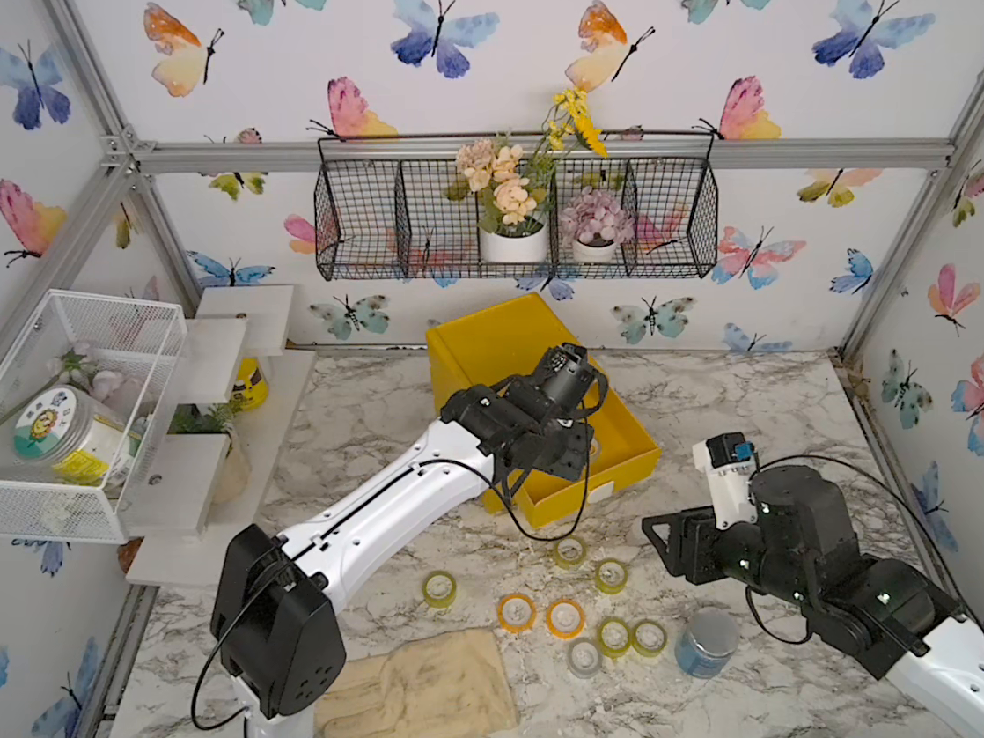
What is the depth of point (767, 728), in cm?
82.7
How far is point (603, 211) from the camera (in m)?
0.883
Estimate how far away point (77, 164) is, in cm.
91.2
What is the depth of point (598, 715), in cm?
83.8
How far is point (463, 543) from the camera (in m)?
0.990
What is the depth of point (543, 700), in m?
0.851
